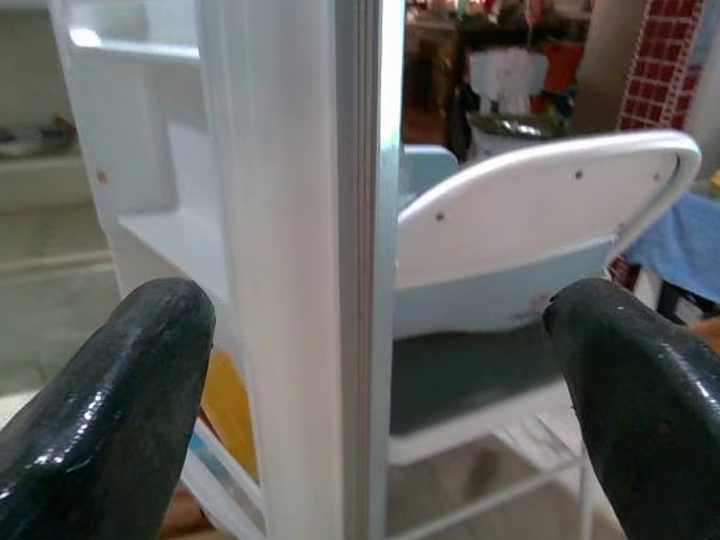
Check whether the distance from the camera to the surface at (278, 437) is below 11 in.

No.

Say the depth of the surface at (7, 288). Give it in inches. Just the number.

33.1

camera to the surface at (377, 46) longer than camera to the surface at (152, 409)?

Yes.

